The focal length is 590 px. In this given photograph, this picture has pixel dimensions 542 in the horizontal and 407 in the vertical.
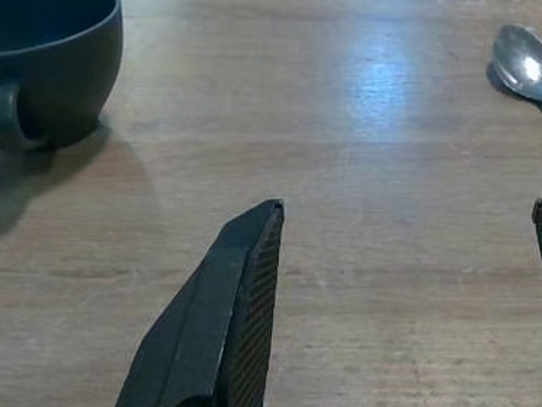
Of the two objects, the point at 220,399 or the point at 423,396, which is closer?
the point at 220,399

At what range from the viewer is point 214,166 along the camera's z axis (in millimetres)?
278

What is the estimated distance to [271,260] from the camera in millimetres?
94

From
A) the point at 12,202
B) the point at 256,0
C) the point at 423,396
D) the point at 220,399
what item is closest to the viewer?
the point at 220,399

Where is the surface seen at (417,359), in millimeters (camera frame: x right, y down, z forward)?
(48, 50, 193)

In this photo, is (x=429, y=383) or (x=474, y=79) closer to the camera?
(x=429, y=383)

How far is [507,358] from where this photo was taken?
0.623 ft

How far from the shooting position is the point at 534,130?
11.52 inches

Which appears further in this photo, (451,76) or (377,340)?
(451,76)

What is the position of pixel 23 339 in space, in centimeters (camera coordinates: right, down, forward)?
(-8.0, 4.4, 21.0)

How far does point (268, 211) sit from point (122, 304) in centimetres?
13.3

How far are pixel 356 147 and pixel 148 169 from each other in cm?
9.9

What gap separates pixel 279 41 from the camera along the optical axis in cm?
38.9

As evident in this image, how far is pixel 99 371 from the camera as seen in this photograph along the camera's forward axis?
19.8 centimetres

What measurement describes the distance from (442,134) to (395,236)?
0.08 m

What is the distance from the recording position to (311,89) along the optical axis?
334 mm

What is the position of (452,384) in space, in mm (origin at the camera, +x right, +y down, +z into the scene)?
(57, 56, 185)

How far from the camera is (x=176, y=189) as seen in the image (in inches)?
10.47

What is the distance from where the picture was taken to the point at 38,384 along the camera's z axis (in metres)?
0.20

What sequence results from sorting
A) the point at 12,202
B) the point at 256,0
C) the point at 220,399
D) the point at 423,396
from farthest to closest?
the point at 256,0, the point at 12,202, the point at 423,396, the point at 220,399

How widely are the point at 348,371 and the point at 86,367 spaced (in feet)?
0.27

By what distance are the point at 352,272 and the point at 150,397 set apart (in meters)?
0.16
